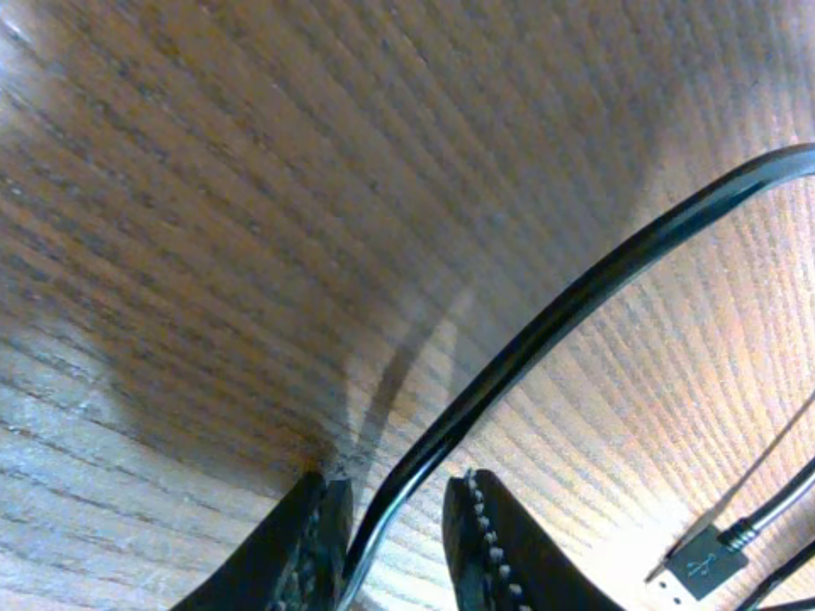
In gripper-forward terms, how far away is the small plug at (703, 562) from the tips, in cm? 5.7 centimeters
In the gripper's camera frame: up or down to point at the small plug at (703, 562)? down
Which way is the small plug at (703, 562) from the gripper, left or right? right
